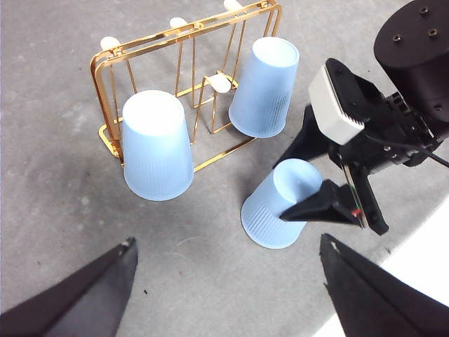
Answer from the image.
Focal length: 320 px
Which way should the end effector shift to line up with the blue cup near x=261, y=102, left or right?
right
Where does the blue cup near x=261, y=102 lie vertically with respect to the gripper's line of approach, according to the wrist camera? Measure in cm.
up 1.0 cm
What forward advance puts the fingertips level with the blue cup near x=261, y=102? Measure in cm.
29.7 cm
